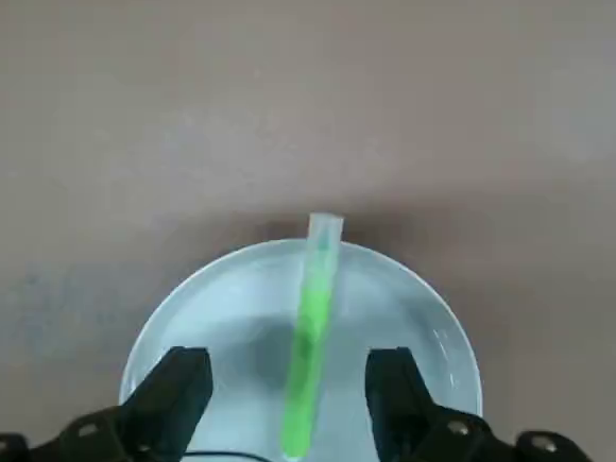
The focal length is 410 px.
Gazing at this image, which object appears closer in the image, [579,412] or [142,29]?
[142,29]

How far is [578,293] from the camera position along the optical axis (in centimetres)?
22.9

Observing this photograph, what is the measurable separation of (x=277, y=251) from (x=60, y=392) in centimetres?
14.1

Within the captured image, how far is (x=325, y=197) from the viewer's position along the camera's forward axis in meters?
0.22

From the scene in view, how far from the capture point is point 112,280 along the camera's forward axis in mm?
219

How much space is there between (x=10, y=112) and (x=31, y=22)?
0.152 ft

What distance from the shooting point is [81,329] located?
8.67 inches

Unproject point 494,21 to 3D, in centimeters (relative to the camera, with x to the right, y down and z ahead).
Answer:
(10.1, -11.3, 21.8)

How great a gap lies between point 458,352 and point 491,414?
53mm

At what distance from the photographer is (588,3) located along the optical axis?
0.721 ft

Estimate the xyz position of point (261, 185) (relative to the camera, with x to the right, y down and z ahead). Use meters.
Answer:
(-0.024, -0.024, 0.219)

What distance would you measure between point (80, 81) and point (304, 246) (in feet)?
0.47

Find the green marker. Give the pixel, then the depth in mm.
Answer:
(308, 332), 202 mm

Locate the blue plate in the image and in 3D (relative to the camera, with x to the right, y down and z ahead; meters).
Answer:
(187,311), at (-0.061, 0.041, 0.211)

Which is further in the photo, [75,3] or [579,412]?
[579,412]

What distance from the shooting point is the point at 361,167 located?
0.22 m

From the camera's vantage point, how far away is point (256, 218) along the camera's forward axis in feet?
0.72

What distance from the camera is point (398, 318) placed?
0.22 m
